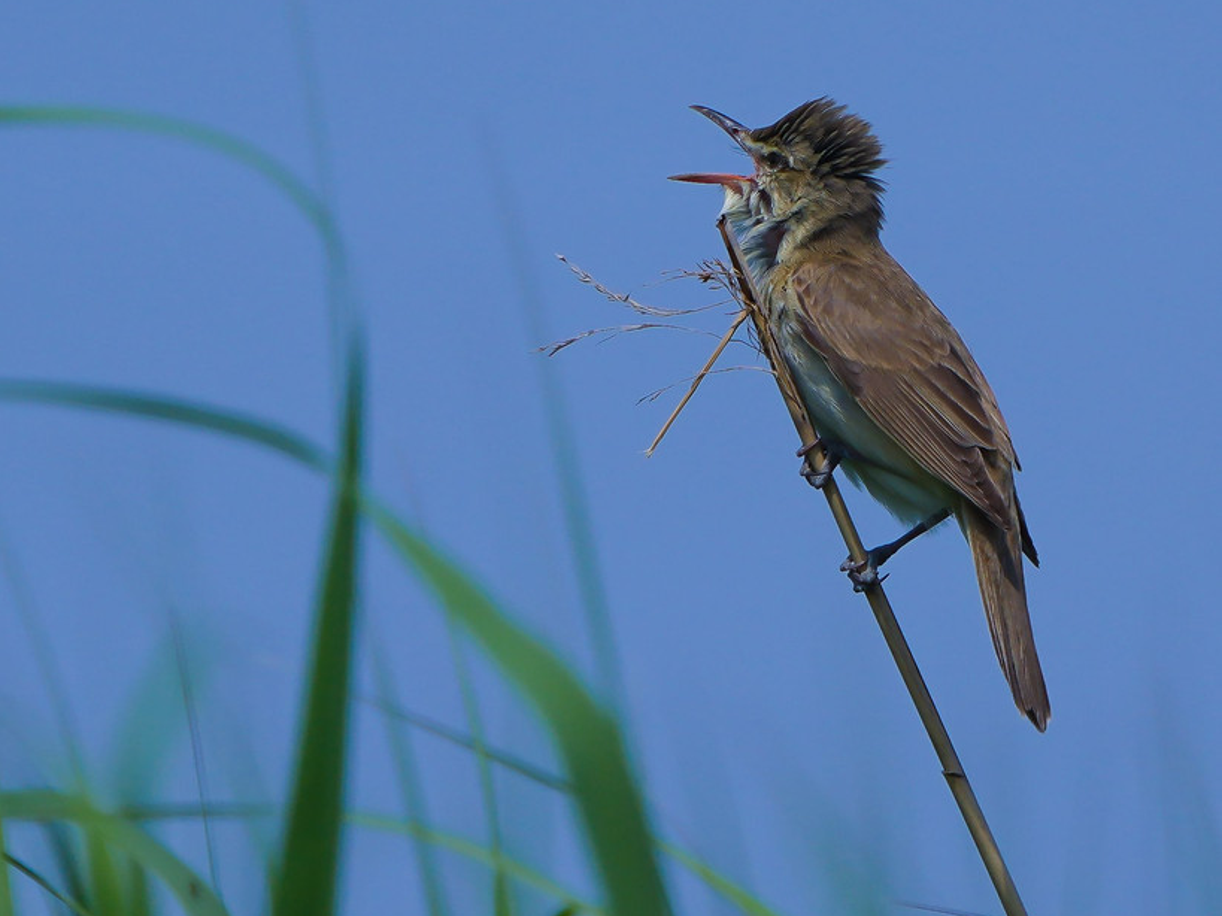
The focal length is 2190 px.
For a two-finger grasp, how wide is the bird at (882,363)? No need to be exact.
Answer:
5cm
how long is the bird at (882,363)
No need to be exact.
Answer:
21cm
Tell me the distance between the camera and the bird at (882,363). No need to be exact.
Answer:
65cm
